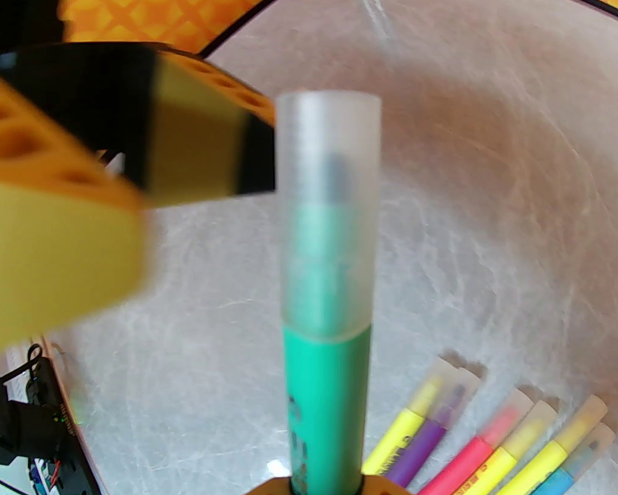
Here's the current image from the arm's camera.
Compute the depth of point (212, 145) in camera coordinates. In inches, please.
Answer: 4.8 inches.
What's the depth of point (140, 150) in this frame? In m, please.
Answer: 0.130 metres.
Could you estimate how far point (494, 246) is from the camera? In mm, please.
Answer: 248 millimetres.
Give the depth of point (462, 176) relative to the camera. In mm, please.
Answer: 278 millimetres.
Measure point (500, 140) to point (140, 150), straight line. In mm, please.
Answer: 255 millimetres.
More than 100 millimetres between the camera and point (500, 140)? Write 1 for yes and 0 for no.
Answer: 1
